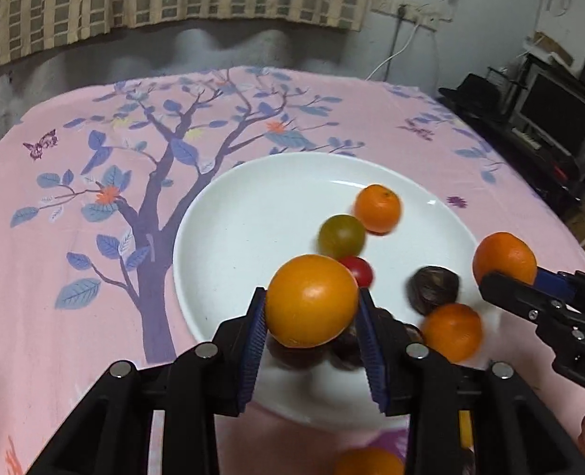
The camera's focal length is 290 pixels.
Query: the depth at pixel (461, 51)?
Result: About 97.2cm.
Query: Tell me the distance between the camera and pixel (208, 297).
Result: It's roughly 18.4cm from the lens.
Query: How far into the scene is pixel (157, 318), counting from the camera?
Result: It's roughly 18.1cm from the lens.
Query: distance between pixel (515, 280) and pixel (400, 59)?
Result: Looks like 117.9cm.
Query: In the actual world, pixel (461, 51) is how far from pixel (228, 86)?
Result: Around 119.4cm, point to point.
Query: Depth-wise, pixel (515, 280) or pixel (94, 377): which comes first?
Result: The closer one is pixel (515, 280).
